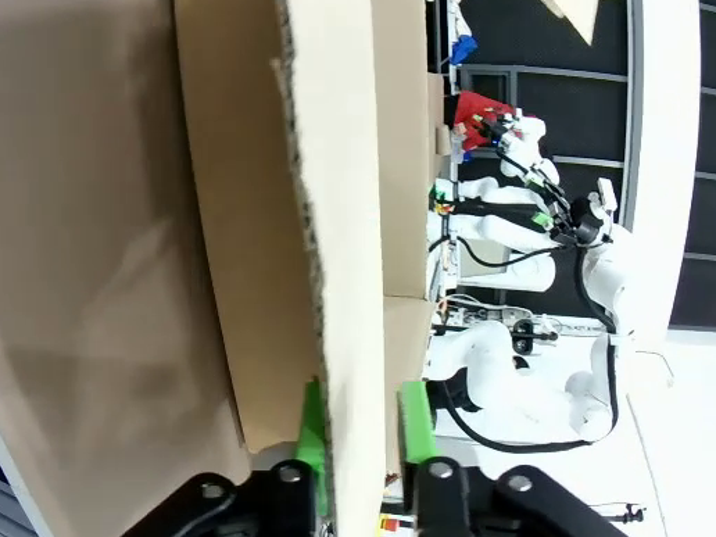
### Which one is closer up, the point at [208, 523] or the point at [43, 128]?
The point at [208, 523].

### In terms of depth, which comes first from the camera: the point at [516, 235] or the point at [140, 365]?
The point at [140, 365].

### What depth does the camera see the point at [595, 404] at?
Approximately 115.9 centimetres.

### From where this photo was taken, how far away is the point at [632, 437]?
Approximately 353.2 centimetres.

